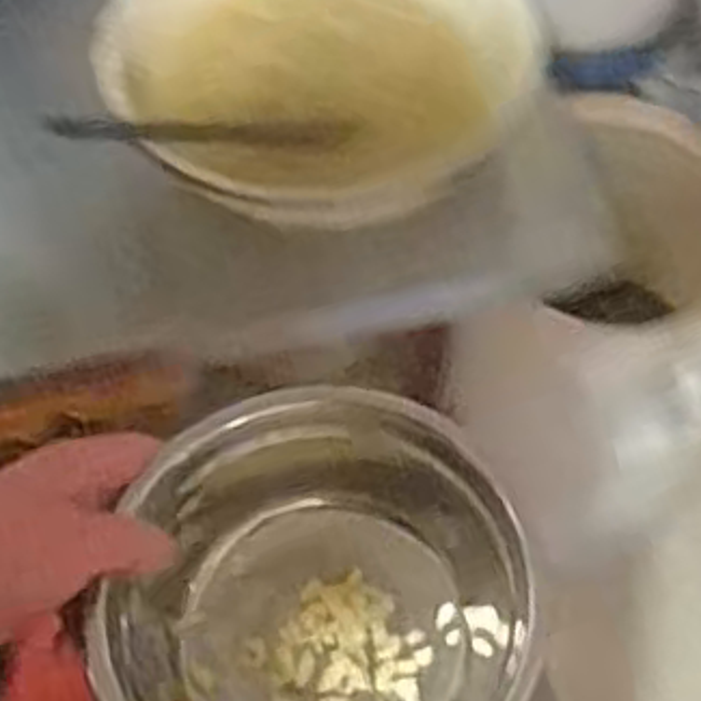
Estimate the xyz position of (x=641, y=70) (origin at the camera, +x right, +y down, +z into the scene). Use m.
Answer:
(0.351, -0.338, 1.424)

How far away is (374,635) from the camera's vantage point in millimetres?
570

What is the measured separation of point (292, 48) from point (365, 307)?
0.19 meters

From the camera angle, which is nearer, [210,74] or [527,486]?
[210,74]

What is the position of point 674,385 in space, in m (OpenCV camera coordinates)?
(0.357, 0.038, 1.308)

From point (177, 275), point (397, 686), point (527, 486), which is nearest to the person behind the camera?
point (397, 686)

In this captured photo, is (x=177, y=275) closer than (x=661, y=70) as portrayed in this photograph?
Yes

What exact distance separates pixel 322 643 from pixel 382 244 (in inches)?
12.08

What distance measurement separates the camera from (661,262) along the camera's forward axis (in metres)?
1.44

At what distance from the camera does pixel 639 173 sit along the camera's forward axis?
1350mm

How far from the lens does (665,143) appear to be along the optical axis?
4.355 feet

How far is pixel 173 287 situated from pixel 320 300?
9.8 centimetres

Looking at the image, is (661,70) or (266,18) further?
(661,70)

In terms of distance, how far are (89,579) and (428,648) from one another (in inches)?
6.31

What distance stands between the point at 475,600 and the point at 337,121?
377 mm

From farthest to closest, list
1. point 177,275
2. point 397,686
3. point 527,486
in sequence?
point 527,486, point 177,275, point 397,686

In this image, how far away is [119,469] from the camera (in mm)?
534

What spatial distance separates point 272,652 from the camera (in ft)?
1.86

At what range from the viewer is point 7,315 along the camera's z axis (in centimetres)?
81.3

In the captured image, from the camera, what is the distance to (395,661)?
563 millimetres

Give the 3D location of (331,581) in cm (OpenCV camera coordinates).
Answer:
(-0.9, 11.1, 58.6)

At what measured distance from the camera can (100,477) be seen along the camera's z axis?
527 mm

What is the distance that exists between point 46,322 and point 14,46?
0.22 meters
